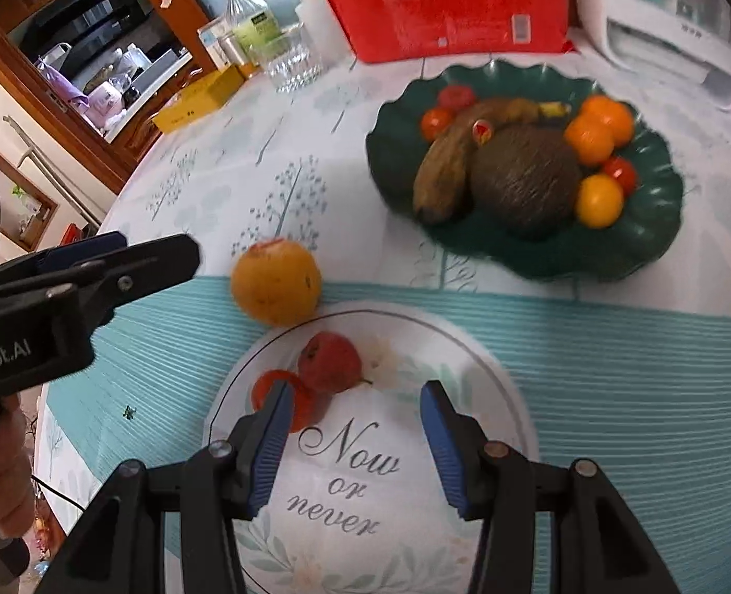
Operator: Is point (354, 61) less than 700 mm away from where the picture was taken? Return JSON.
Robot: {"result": true}
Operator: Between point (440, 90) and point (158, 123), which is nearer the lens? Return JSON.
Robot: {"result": "point (440, 90)"}
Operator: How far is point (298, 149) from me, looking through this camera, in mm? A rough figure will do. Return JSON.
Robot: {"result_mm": 290}
